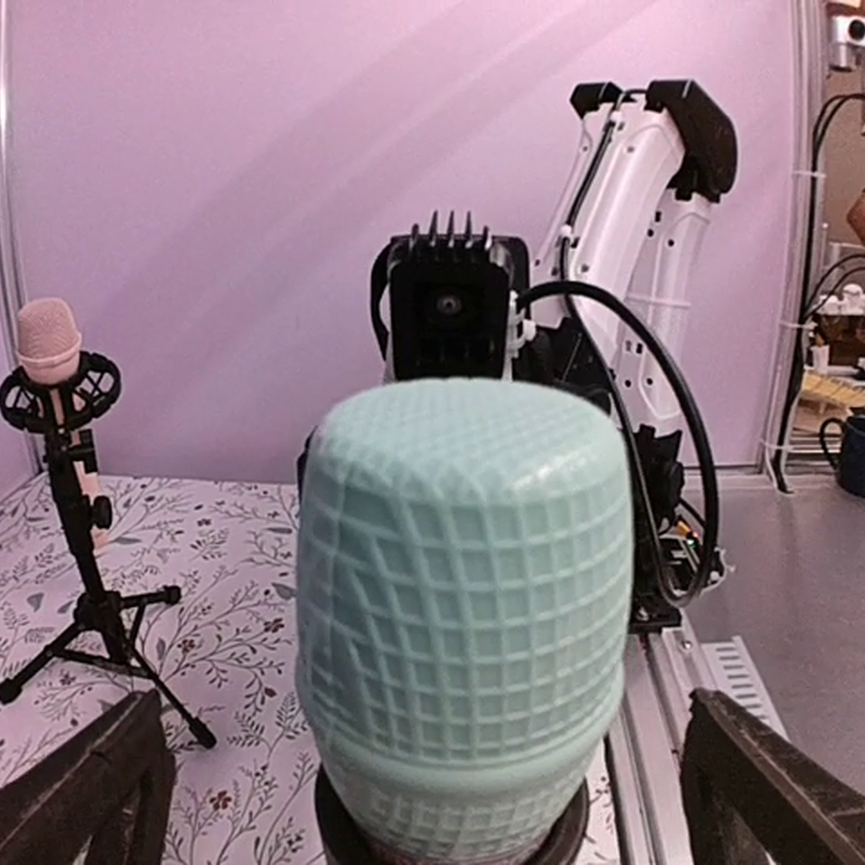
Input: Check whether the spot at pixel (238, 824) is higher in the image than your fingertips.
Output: no
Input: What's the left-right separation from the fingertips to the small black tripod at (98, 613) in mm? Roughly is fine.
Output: 233 mm to the left
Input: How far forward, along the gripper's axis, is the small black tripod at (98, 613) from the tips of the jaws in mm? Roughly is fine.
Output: around 225 mm
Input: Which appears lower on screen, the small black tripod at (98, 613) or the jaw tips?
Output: the jaw tips
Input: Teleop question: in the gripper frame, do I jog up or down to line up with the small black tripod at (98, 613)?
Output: down
